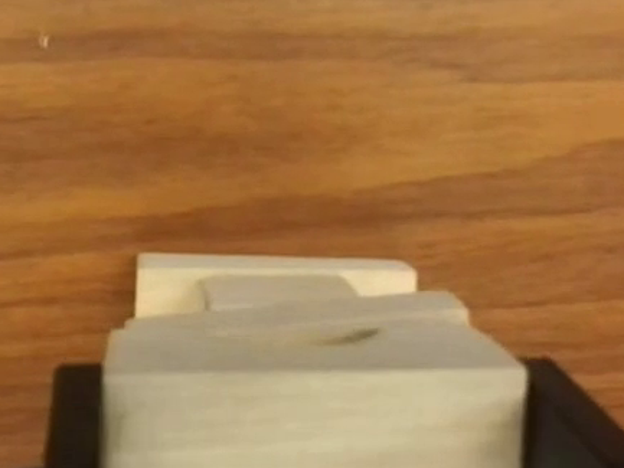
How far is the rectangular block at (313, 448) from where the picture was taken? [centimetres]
15.3 centimetres
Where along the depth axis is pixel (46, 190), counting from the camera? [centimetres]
23.8 centimetres
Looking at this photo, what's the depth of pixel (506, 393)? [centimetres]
15.7 centimetres
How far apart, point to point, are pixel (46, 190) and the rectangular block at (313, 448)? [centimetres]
11.2 centimetres
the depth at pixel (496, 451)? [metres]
0.157 metres
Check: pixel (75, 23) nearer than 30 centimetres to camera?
yes
